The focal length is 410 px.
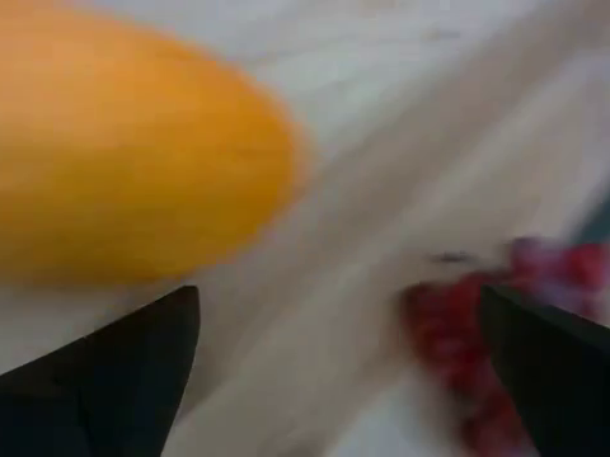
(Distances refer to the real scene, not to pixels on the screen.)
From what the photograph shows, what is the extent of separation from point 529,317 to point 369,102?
105mm

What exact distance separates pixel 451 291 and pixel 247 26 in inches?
4.94

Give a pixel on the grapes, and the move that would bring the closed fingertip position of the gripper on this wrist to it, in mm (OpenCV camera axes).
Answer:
(450, 323), offset (47, 16, 49)

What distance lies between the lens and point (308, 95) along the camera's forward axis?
5.92 inches

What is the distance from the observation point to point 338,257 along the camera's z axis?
0.493 feet

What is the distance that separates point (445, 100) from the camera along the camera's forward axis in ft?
0.59

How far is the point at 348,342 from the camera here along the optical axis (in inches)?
5.85

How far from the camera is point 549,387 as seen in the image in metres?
0.08

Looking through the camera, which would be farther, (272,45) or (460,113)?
(460,113)

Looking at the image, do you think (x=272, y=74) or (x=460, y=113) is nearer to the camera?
(x=272, y=74)

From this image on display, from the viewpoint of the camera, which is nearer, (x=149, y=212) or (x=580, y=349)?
(x=580, y=349)

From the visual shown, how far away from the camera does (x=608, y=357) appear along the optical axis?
6.6cm

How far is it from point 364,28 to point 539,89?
4.24 inches

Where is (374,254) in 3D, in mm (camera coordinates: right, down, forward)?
(26, 10, 157)

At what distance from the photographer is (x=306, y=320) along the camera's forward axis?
14.2 cm

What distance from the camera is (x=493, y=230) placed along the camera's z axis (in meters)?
0.19

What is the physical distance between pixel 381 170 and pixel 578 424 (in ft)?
0.35

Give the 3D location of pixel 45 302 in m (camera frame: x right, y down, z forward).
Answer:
(-0.070, 0.020, 0.109)
